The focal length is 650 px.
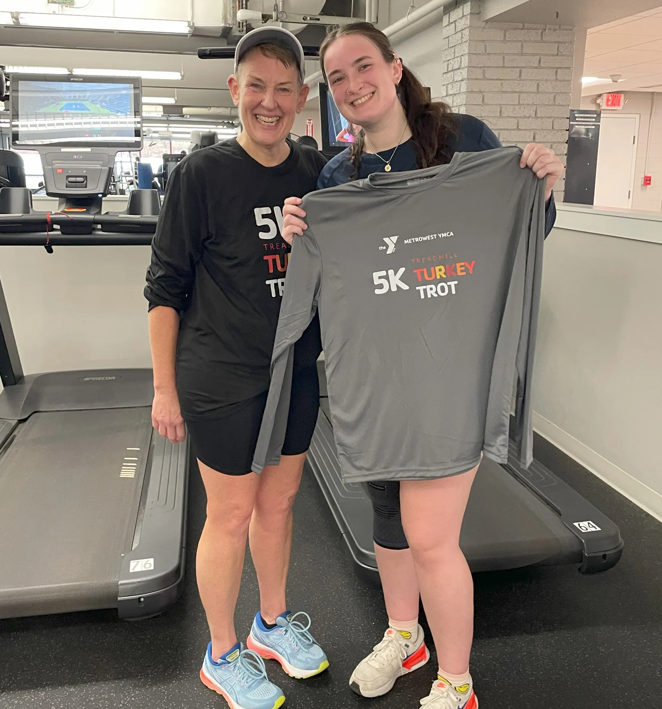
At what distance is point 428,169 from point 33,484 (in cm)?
210

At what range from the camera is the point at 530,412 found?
5.16 ft

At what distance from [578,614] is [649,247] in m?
1.57

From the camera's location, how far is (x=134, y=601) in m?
1.97

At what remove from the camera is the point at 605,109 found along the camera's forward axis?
11.5 m

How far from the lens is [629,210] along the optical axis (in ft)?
9.88

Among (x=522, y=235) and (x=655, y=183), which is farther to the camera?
(x=655, y=183)

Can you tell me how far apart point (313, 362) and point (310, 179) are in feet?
1.46

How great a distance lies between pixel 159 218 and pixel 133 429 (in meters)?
2.00

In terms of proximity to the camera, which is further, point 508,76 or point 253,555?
point 508,76

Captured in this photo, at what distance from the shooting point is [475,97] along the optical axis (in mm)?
4964

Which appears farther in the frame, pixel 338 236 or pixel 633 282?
pixel 633 282

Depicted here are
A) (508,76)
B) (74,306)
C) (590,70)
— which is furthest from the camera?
(590,70)

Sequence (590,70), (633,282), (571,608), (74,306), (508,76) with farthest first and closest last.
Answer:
(590,70), (508,76), (74,306), (633,282), (571,608)

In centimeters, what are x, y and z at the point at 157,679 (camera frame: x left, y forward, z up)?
(50, 186, -93)

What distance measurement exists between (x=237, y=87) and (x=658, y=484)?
2.37 meters

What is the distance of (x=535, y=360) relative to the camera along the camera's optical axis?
3.84m

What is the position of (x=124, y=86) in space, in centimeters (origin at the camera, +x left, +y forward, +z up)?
(103, 331, 134)

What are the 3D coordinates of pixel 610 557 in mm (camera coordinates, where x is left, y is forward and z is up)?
(-965, 2235, -699)

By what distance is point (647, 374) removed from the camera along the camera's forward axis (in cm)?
284

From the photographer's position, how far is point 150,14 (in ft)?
24.7

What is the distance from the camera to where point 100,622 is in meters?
2.12

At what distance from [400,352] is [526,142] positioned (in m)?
4.21
